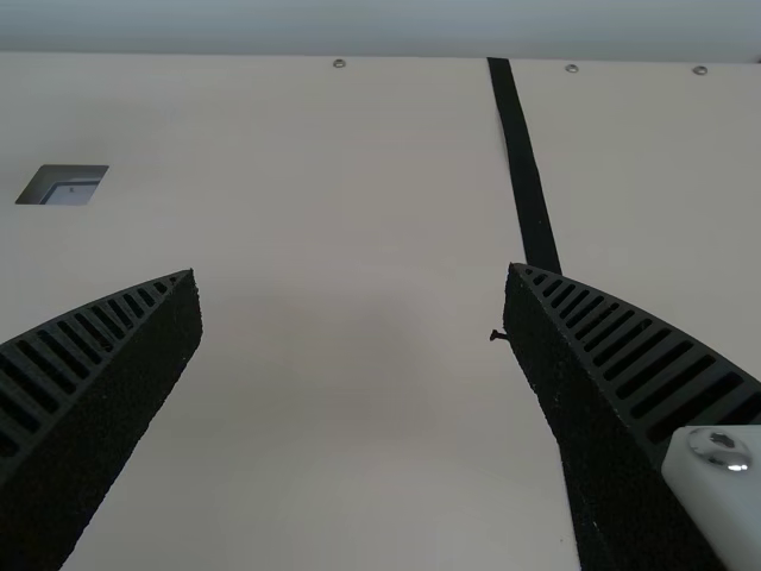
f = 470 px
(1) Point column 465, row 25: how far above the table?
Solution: 16 mm
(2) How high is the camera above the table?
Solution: 267 mm
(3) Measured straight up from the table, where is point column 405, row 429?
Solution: 0 mm
